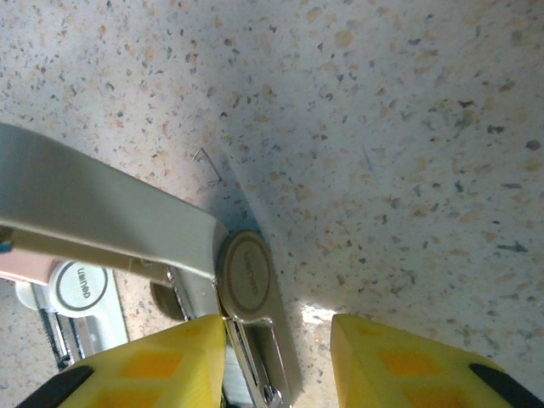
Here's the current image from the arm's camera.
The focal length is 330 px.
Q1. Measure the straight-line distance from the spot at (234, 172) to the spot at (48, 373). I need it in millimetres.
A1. 185 mm.

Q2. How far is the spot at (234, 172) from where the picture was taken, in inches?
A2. 4.1 in.

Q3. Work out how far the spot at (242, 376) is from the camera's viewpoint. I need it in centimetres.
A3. 9.6 cm.

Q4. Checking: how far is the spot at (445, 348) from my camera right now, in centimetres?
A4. 6.9 cm.

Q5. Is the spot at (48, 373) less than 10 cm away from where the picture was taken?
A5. Nope.

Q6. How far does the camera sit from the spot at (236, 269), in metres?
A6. 0.088 m.

